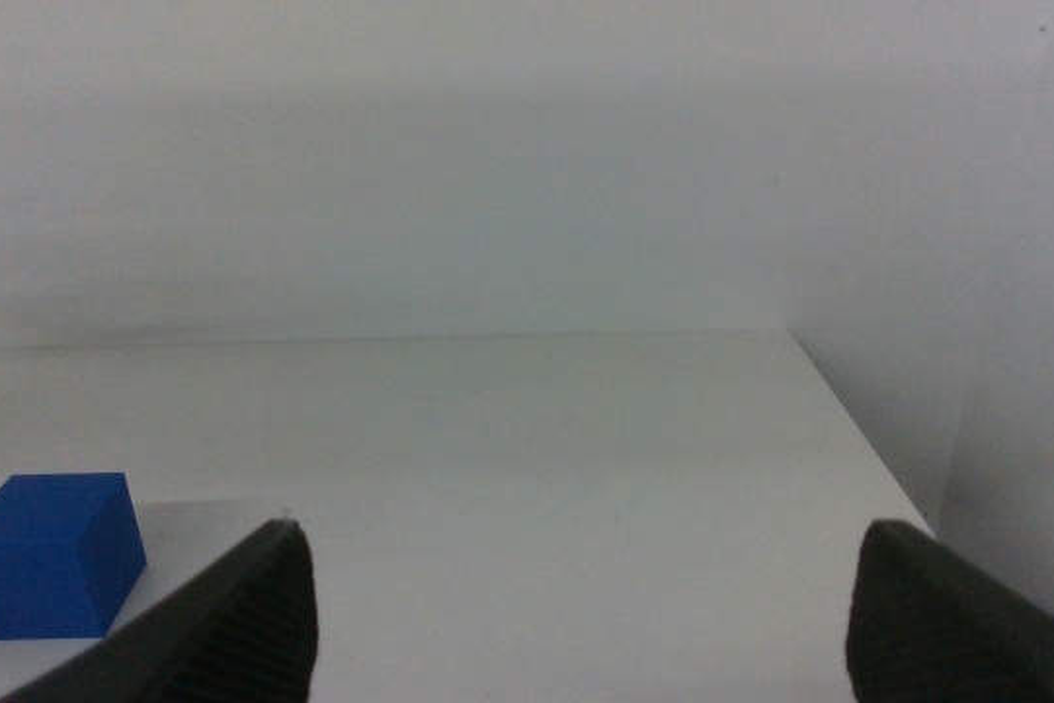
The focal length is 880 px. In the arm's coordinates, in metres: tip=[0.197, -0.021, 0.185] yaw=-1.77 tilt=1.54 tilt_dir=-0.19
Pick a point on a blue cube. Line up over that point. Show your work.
Blue cube: at (47, 557)
Going straight down, the gripper lands: below the image
Offset right in the image: about -0.204 m
Offset up in the image: about 0.195 m
Image right, in the arm's axes = (cos(yaw), sin(yaw)) = (cos(-1.77), sin(-1.77)) = (-0.198, -0.980)
Image up, in the arm's axes = (-sin(yaw), cos(yaw)) = (0.980, -0.198)
Move = offset right * image right + offset up * image up = -0.204 * (-0.198, -0.980) + 0.195 * (0.980, -0.198) = (0.231, 0.161) m
New position = tip + move = (0.197, -0.021) + (0.231, 0.161) = (0.428, 0.140) m
Distance to move = sqrt(0.231^2 + 0.161^2) = 0.282 m
Lined up before moving (within 0.02 m)? 0.282 >= 0.02, so no
